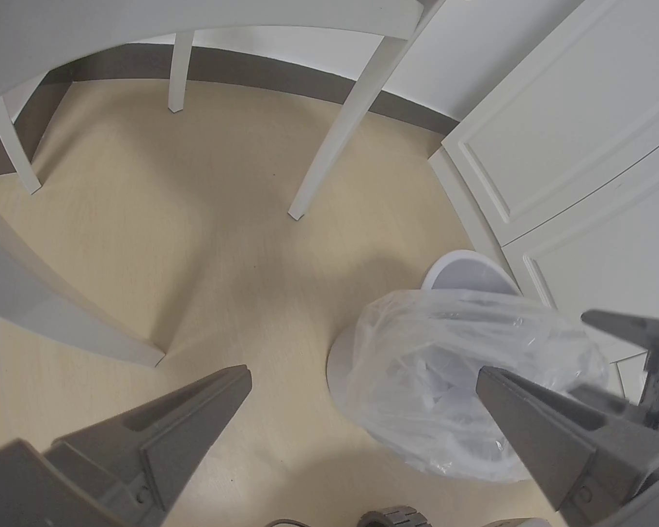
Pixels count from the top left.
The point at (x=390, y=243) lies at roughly 553mm from the camera.
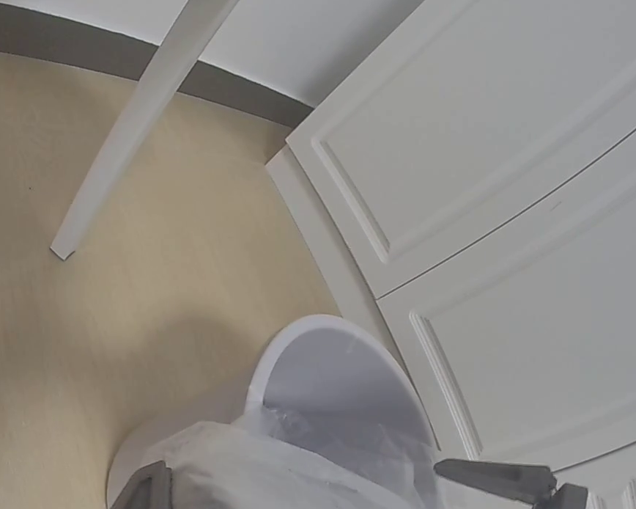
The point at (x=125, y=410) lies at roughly 350mm from the camera.
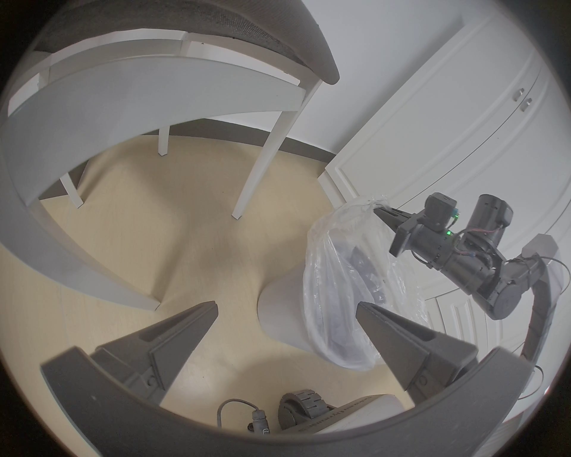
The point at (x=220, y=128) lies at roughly 568mm from the camera.
